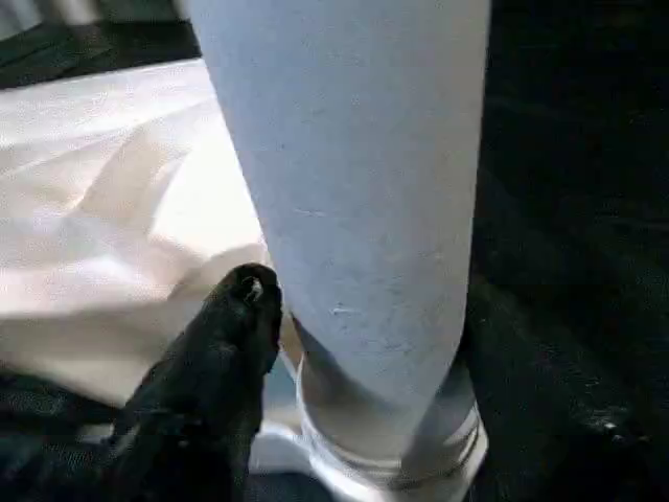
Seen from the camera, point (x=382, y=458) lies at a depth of 4 in.
